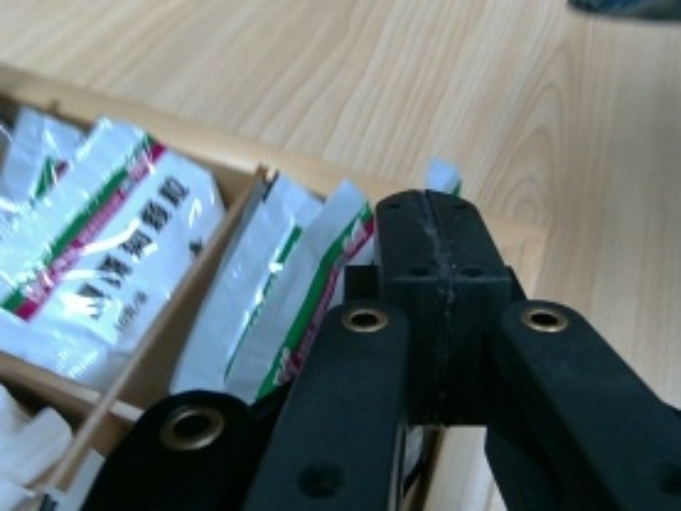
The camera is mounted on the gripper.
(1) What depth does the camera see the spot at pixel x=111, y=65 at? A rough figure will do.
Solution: About 29 centimetres.
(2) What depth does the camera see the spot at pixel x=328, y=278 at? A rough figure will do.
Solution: About 13 centimetres.
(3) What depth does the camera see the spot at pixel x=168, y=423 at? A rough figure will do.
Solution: About 6 centimetres.
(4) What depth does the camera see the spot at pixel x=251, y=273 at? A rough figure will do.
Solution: About 13 centimetres.
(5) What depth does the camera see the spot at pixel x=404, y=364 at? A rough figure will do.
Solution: About 7 centimetres.
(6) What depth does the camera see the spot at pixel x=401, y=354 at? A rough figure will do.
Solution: About 7 centimetres.
